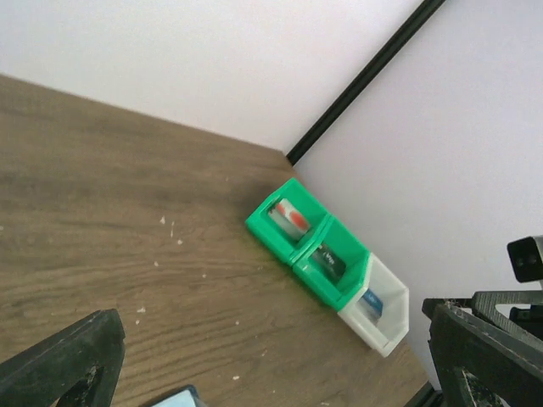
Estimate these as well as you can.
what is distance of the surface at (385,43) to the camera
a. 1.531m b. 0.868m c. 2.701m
b
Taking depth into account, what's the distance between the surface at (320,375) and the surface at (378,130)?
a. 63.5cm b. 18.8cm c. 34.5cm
a
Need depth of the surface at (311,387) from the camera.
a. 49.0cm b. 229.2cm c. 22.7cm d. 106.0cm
a
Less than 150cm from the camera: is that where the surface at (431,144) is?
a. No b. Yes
b
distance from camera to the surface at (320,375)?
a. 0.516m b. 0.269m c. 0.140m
a
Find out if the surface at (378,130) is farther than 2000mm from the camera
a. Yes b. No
b
